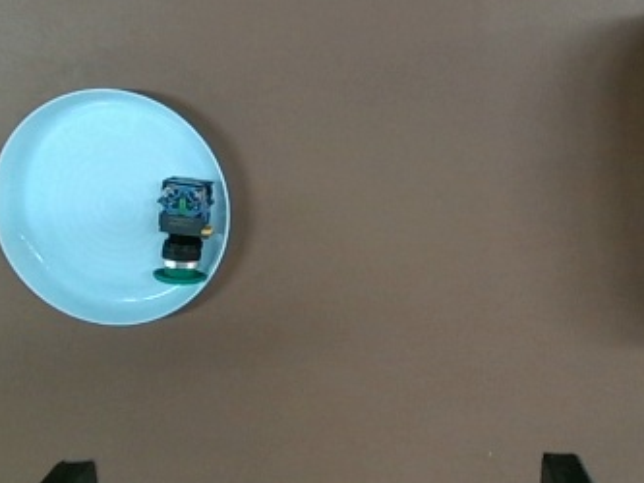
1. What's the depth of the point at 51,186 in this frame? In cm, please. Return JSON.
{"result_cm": 59.9}
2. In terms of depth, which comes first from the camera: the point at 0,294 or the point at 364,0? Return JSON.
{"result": "point at 364,0"}
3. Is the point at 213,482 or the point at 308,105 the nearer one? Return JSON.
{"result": "point at 308,105"}
